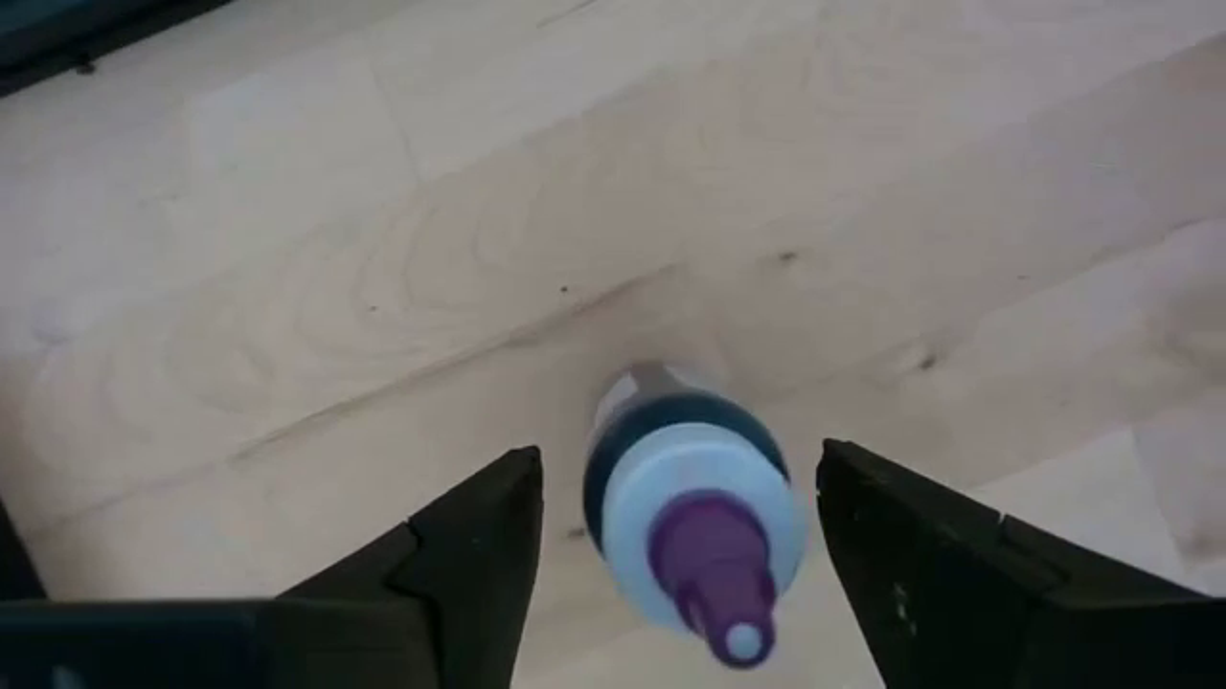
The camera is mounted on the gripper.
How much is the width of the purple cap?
13 millimeters

